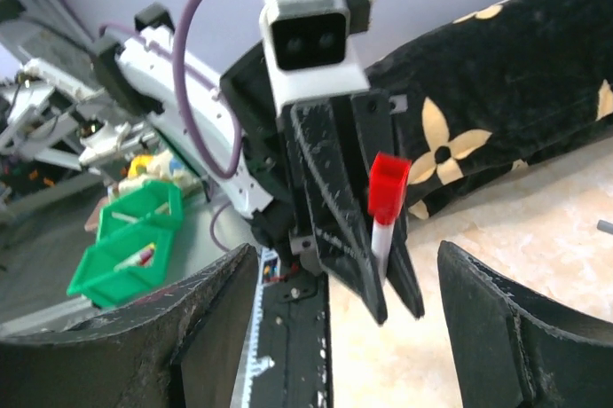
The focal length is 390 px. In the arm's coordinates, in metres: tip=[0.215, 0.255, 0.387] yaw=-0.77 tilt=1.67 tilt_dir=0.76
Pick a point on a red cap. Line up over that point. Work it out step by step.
Red cap: pixel (390, 168)
Spot straight below the gripper: (377, 301)
Offset right in the picture ≈ 0.025 m
Offset up in the picture ≈ 0.014 m
Picture right, in the arm's axes = (cos(yaw), sin(yaw)) = (cos(-0.77), sin(-0.77)) = (0.718, -0.696)
Picture up, in the arm's axes = (-sin(yaw), cos(yaw)) = (0.696, 0.718)
Move = offset right × picture right + offset up × picture up = 0.025 × (0.718, -0.696) + 0.014 × (0.696, 0.718) = (0.028, -0.007) m
Goal = tip + move = (0.215, 0.255) + (0.028, -0.007) = (0.243, 0.248) m
Length of the move = √(0.028² + (-0.007)²) = 0.029 m
Lined up to begin with (within 0.02 m)? 0.029 ≥ 0.02, so no
